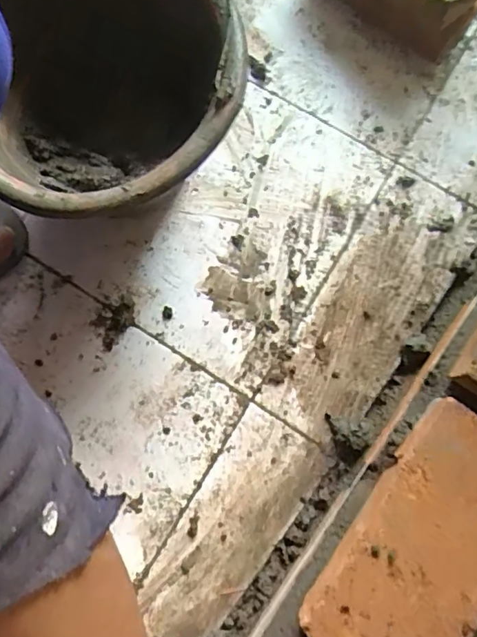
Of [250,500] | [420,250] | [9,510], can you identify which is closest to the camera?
[9,510]

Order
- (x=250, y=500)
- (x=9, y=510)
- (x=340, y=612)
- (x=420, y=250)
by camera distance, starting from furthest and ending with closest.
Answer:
(x=420, y=250) > (x=250, y=500) > (x=340, y=612) > (x=9, y=510)

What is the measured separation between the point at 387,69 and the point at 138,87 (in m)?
0.29

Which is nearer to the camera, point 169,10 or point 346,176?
point 169,10

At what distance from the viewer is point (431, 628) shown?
1.228 ft

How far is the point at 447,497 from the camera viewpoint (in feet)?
1.28

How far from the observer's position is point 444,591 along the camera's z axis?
37.9 cm

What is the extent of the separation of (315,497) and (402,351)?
163mm

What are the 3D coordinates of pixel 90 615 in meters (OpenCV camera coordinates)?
(-0.056, 0.112, 0.215)

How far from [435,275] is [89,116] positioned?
1.317 ft

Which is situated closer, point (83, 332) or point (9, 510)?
point (9, 510)

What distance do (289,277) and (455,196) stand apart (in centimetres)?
20.4

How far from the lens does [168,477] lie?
1.686 feet

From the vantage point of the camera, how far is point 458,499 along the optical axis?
0.39 metres

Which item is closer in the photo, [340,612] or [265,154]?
[340,612]

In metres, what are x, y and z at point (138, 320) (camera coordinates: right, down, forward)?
(-0.100, 0.001, 0.541)

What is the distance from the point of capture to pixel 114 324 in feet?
1.77

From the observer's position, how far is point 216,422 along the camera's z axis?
1.729ft

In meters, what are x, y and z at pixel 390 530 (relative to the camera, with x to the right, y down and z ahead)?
(0.103, 0.143, 0.385)

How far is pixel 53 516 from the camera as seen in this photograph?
199 mm

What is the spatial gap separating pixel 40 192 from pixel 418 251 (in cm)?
37.9

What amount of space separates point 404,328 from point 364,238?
0.332 ft

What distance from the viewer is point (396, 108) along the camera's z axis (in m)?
0.60
